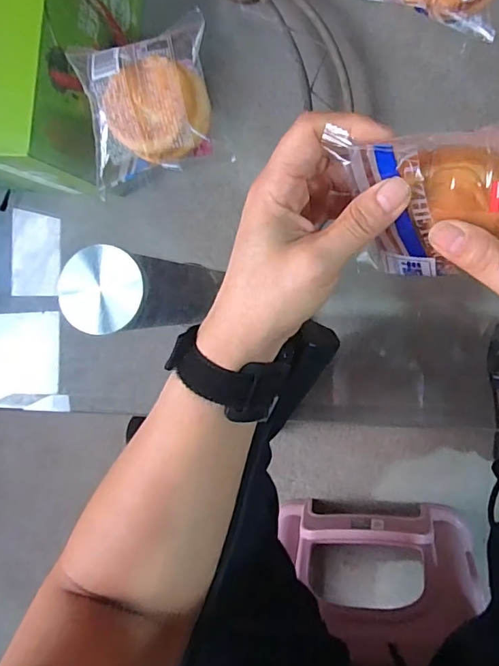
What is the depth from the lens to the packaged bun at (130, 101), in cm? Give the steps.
Edges: (68, 63), (204, 20)
Real size across the view ~ 11.2 cm
Size in pixels = sqrt((204 - 68)**2 + (63 - 20)**2) = 143 px
Focal length ~ 460 px
Depth = focal length * real size / size in pixels = 460 * 11.2 / 143 = 36.0 cm
